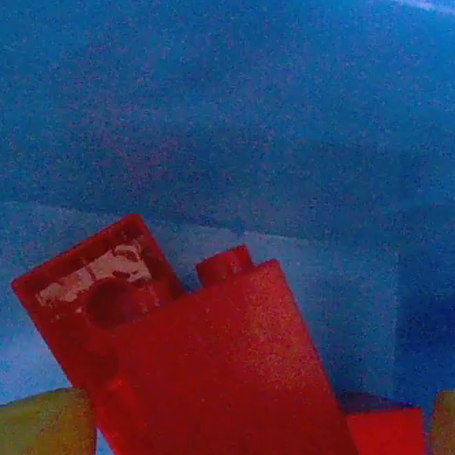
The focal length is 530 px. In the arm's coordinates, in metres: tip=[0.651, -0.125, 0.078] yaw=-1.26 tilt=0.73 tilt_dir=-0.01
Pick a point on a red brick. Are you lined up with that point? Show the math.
Red brick: at (205, 376)
Going straight down, the gripper lands at: (259, 418)
Offset right in the image ≈ -0.009 m
Offset up in the image ≈ 0.007 m
Image right, in the arm's axes = (cos(yaw), sin(yaw)) = (cos(-1.26), sin(-1.26)) = (0.306, -0.952)
Image up, in the arm's axes = (-sin(yaw), cos(yaw)) = (0.952, 0.306)
Move = offset right × image right + offset up × image up = -0.009 × (0.306, -0.952) + 0.007 × (0.952, 0.306) = (0.004, 0.011) m
New position = tip + move = (0.651, -0.125) + (0.004, 0.011) = (0.655, -0.114) m
Distance to move = √(0.004² + 0.011²) = 0.012 m
Lined up (within 0.02 m)? 0.012 < 0.02, so yes
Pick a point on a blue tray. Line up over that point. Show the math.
Blue tray: at (226, 75)
Going straight down, the gripper lands at: (259, 418)
Offset right in the image ≈ -0.013 m
Offset up in the image ≈ 0.047 m
Image right, in the arm's axes = (cos(yaw), sin(yaw)) = (cos(-1.26), sin(-1.26)) = (0.306, -0.952)
Image up, in the arm's axes = (-sin(yaw), cos(yaw)) = (0.952, 0.306)
Move = offset right × image right + offset up × image up = -0.013 × (0.306, -0.952) + 0.047 × (0.952, 0.306) = (0.041, 0.027) m
New position = tip + move = (0.651, -0.125) + (0.041, 0.027) = (0.692, -0.098) m
Distance to move = √(0.041² + 0.027²) = 0.049 m
Lined up already (within 0.02 m)? 0.049 ≥ 0.02, so no
